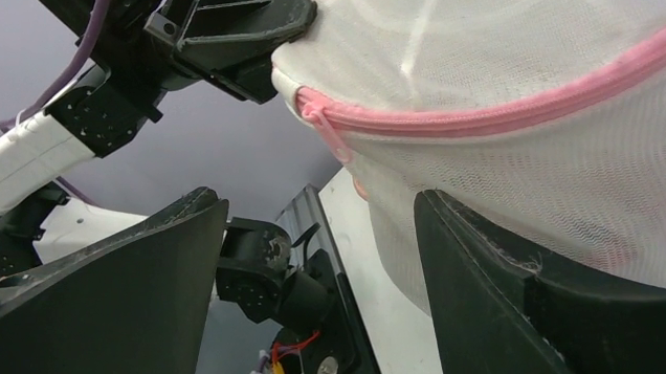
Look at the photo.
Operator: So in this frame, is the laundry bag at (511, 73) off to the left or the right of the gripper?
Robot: Right
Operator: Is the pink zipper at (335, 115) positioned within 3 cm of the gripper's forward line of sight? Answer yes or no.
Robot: Yes
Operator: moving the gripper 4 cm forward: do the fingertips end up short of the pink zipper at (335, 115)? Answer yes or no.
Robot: No
